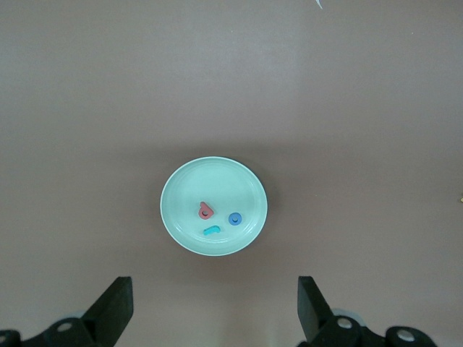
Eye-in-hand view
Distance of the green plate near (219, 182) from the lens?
About 52.9 centimetres.

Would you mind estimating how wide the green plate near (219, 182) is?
About 19.7 centimetres.

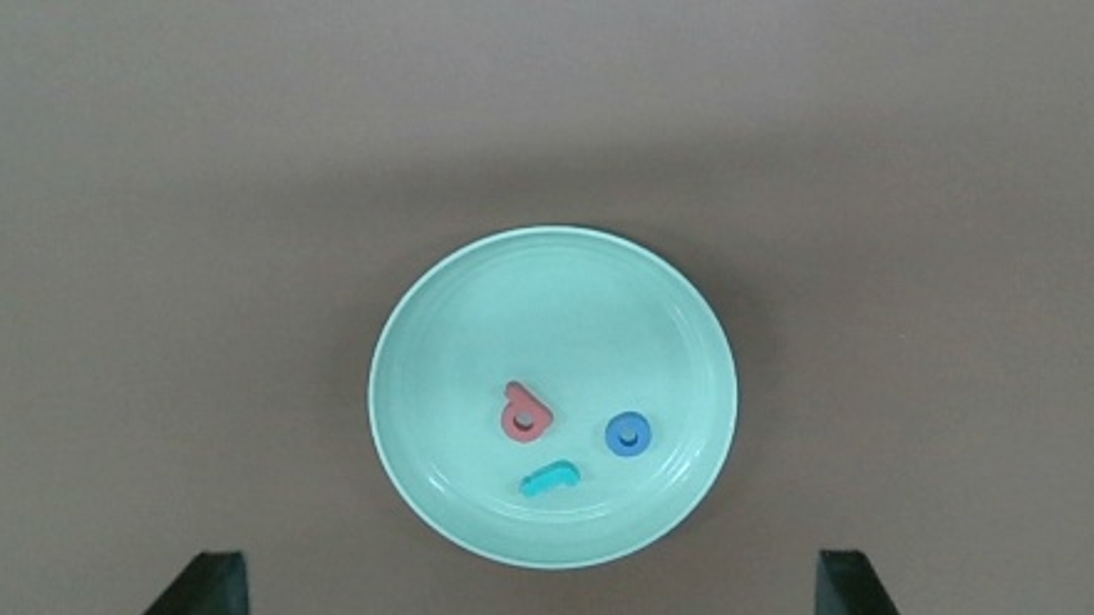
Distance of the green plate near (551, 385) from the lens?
About 53.9 centimetres.

